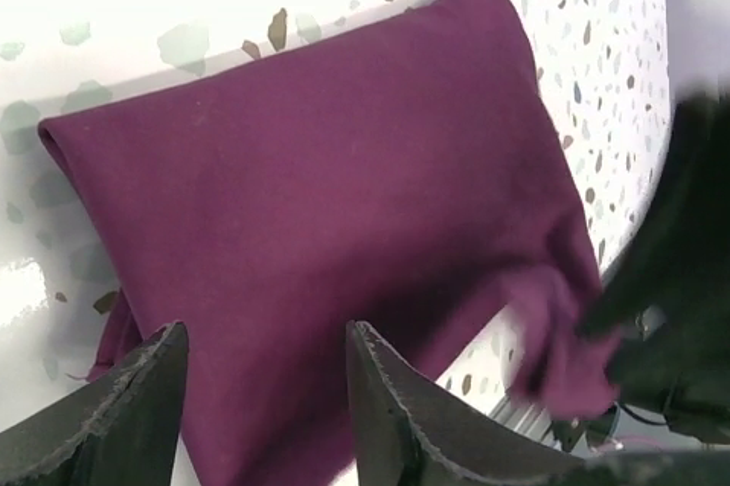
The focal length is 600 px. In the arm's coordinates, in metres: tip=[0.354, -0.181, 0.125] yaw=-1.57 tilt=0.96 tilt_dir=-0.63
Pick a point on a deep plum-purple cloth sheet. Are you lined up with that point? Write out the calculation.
Deep plum-purple cloth sheet: pixel (371, 172)
Where the gripper would land if lowered straight down: (141, 284)
Error right in the image ~ 0.111 m
Error up in the image ~ 0.037 m
Image right, in the arm's axes = (cos(yaw), sin(yaw)) = (cos(-1.57), sin(-1.57)) = (0.001, -1.000)
Image up, in the arm's axes = (-sin(yaw), cos(yaw)) = (1.000, 0.001)
Move = error right * image right + error up * image up = 0.111 * (0.001, -1.000) + 0.037 * (1.000, 0.001) = (0.037, -0.111) m
Goal = tip + move = (0.354, -0.181) + (0.037, -0.111) = (0.391, -0.292) m
Distance to move = sqrt(0.037**2 + (-0.111)**2) = 0.117 m
Lined up (within 0.02 m)? 0.117 >= 0.02, so no
